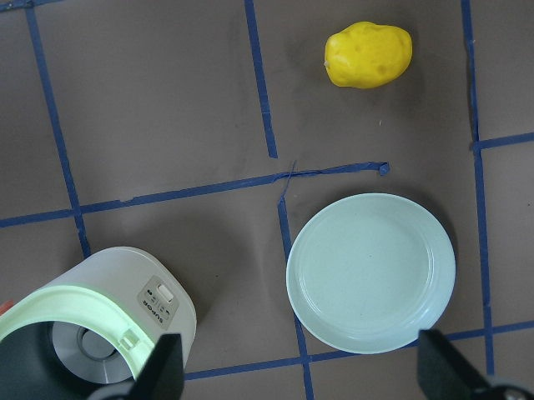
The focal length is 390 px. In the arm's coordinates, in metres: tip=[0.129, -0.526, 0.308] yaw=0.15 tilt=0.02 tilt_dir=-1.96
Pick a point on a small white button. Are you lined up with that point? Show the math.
Small white button: at (163, 292)
Spot straight below the gripper: (282, 219)
Offset right in the image ~ -0.125 m
Offset up in the image ~ -0.062 m
Image right, in the arm's axes = (cos(yaw), sin(yaw)) = (cos(0.15), sin(0.15)) = (0.989, 0.149)
Image up, in the arm's axes = (-sin(yaw), cos(yaw)) = (-0.149, 0.989)
Move = offset right * image right + offset up * image up = -0.125 * (0.989, 0.149) + (-0.062) * (-0.149, 0.989) = (-0.114, -0.080) m
Goal = tip + move = (0.129, -0.526) + (-0.114, -0.080) = (0.015, -0.606) m
Distance to move = sqrt((-0.114)**2 + (-0.080)**2) = 0.139 m
Lined up (within 0.02 m)? 0.139 >= 0.02, so no
